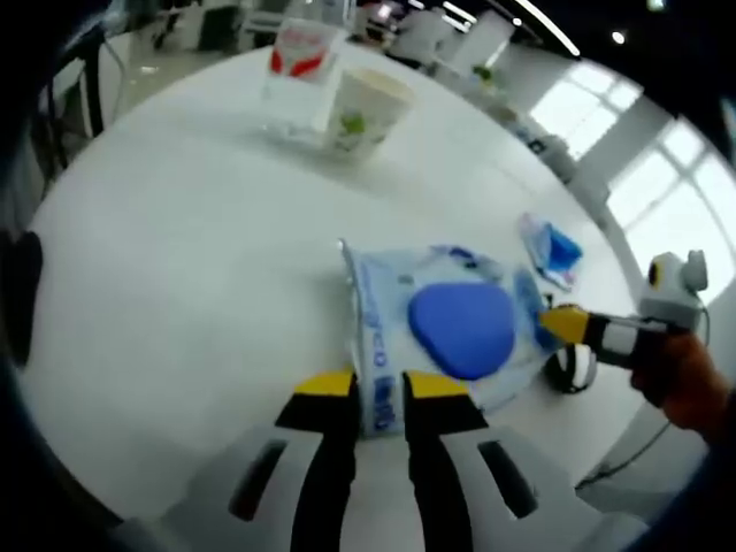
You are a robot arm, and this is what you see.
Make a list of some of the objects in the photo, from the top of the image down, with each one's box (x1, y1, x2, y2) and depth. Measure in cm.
- white paper cup: [324, 68, 415, 161], 14.8 cm
- small blue plastic packet: [519, 213, 583, 291], 28.8 cm
- small blue plastic packet: [343, 243, 558, 436], 12.7 cm

